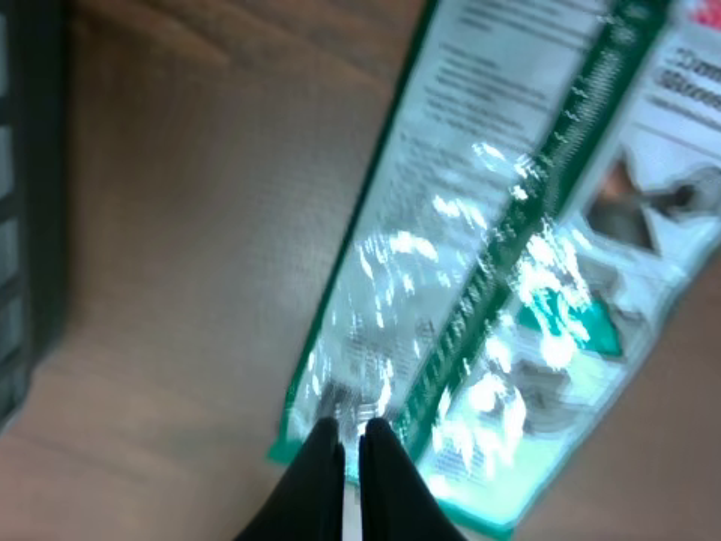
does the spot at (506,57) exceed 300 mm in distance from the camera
No.
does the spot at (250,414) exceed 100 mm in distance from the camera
Yes.
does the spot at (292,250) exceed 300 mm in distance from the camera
No.
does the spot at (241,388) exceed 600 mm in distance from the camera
No.
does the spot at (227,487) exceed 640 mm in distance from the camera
No.
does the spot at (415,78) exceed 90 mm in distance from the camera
Yes.
